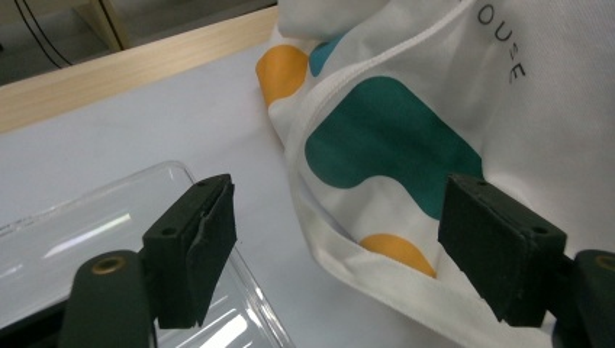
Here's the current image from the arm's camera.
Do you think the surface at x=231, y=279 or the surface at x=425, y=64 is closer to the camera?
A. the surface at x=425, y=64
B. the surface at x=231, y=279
A

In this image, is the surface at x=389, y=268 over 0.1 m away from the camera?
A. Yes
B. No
A

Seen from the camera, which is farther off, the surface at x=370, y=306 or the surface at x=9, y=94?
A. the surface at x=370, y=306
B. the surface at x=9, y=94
B

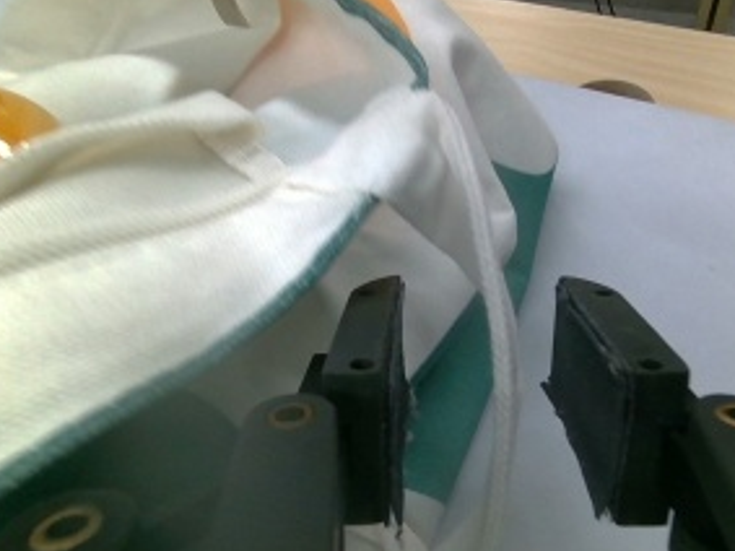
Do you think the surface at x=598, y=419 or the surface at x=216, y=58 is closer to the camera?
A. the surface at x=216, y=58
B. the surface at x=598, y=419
B

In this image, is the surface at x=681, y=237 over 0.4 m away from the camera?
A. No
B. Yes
A

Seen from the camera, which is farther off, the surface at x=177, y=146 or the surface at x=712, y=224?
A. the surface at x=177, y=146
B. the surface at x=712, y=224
B

